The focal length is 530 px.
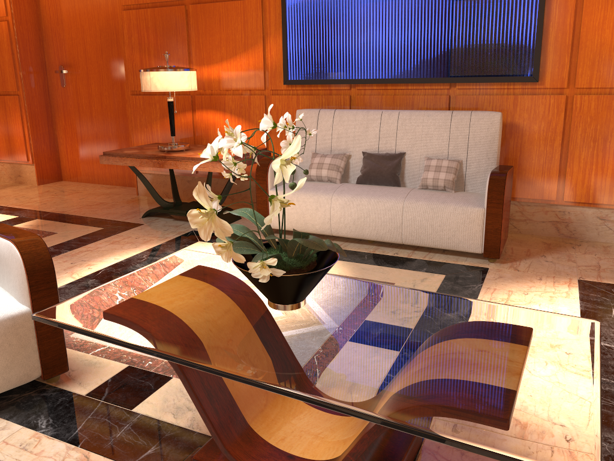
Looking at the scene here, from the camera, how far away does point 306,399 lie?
47.3 inches

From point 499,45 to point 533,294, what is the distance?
1.82 metres

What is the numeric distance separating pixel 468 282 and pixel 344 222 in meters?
1.01

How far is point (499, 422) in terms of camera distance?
43.3 inches

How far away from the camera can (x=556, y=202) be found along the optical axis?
3.89m

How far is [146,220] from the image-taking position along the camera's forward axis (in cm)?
463

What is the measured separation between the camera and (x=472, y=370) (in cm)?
129

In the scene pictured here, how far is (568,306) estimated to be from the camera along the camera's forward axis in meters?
2.79

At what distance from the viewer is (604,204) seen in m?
3.76

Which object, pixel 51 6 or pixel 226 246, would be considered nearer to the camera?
pixel 226 246

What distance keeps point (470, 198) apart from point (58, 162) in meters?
5.11

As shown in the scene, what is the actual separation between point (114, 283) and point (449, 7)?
3106 mm

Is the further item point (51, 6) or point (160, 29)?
point (51, 6)

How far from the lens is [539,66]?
3.72m

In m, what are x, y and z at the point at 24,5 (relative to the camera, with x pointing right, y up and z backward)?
(-3.14, 2.27, -5.92)

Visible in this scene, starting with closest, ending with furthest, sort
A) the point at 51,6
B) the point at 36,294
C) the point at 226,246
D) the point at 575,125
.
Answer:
the point at 226,246 < the point at 36,294 < the point at 575,125 < the point at 51,6

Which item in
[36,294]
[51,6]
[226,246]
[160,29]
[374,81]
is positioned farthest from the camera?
[51,6]

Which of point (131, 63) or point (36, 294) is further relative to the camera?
point (131, 63)

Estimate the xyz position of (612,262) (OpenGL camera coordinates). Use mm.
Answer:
(1967, -343, -3421)

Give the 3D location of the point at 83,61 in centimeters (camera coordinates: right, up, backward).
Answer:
(-252, 166, -597)

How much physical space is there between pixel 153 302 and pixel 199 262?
1.28 ft

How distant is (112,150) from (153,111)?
0.85m

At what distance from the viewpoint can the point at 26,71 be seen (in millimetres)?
6005
